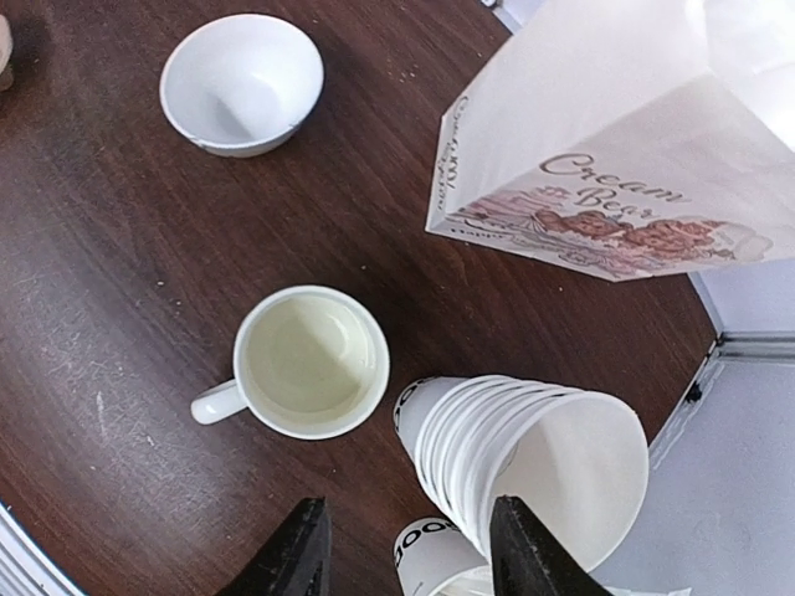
Prompt: Camera distance of the white mug at (311, 360), in mm? No need to be exact. Say it as you would aloud.
Response: three hundred ten millimetres

Prompt: Hey, how wide's the white mug at (311, 360), in mm? No need to be exact. Say it as you would aloud.
Response: ninety-one millimetres

Prompt: Find the depth of the white bowl at (241, 81). (in mm) No need to be exact. Say it as you would aloud.
Response: two hundred ninety-nine millimetres

